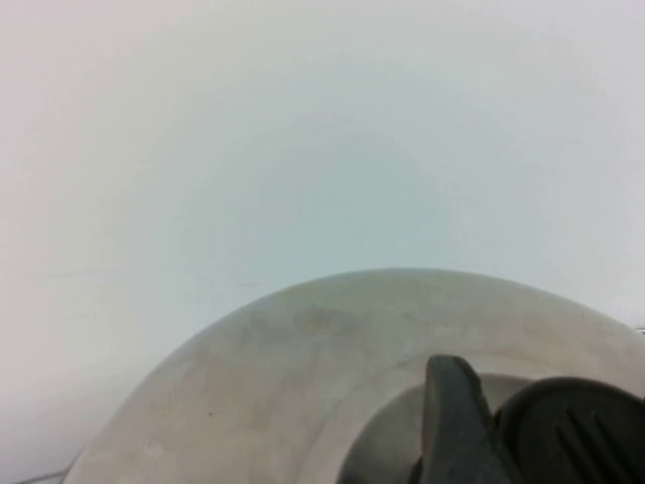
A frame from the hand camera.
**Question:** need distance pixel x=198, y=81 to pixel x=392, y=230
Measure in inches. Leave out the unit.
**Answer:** 7.3

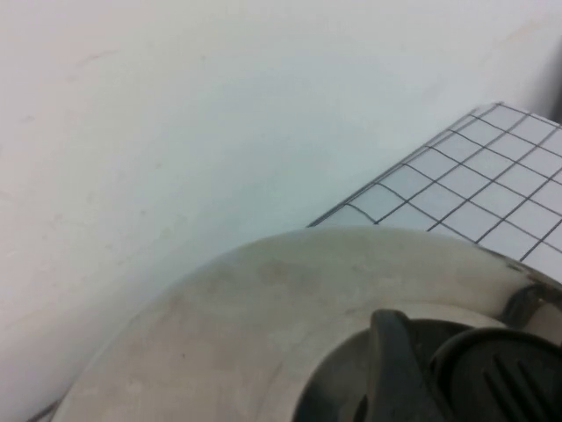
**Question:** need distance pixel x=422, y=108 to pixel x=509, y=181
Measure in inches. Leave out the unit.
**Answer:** 5.1

